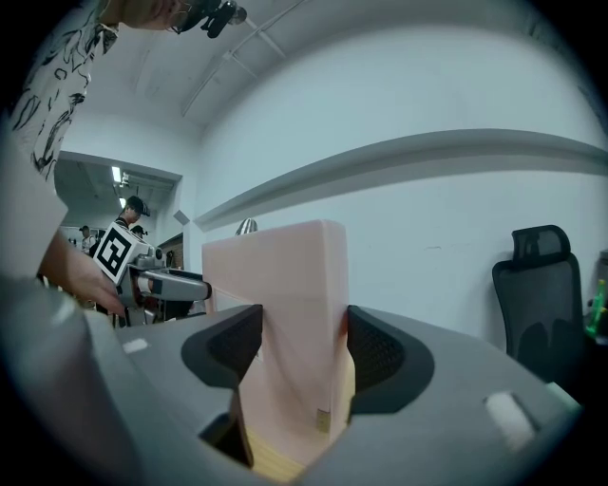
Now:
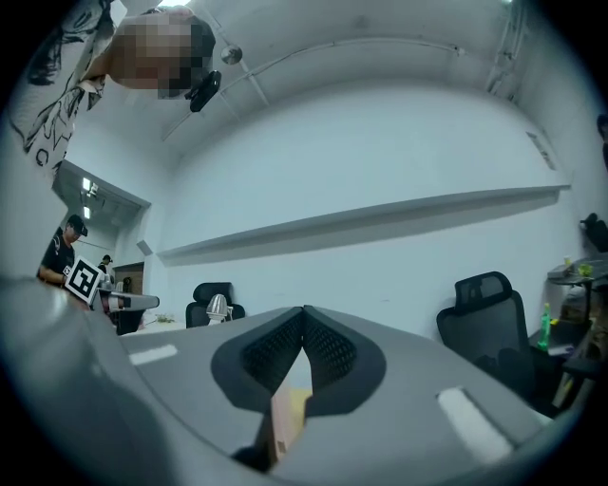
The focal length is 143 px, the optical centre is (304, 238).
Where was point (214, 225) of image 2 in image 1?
[244, 179]
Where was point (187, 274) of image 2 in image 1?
[224, 234]
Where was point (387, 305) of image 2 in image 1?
[437, 252]
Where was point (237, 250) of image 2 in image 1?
[270, 201]
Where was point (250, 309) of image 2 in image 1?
hidden
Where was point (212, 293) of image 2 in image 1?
hidden
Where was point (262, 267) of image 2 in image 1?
[297, 214]
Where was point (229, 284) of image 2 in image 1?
hidden
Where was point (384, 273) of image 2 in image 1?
[435, 215]
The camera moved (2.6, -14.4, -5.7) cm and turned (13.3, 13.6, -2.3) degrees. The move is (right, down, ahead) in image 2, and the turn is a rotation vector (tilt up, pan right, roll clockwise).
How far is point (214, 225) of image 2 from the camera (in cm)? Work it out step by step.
In image 1: (244, 179)
Lens distortion: too large to triangulate
Depth: about 100.4 cm
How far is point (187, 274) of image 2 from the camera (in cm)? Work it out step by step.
In image 1: (224, 234)
Lens distortion: too large to triangulate
Depth: about 119.0 cm
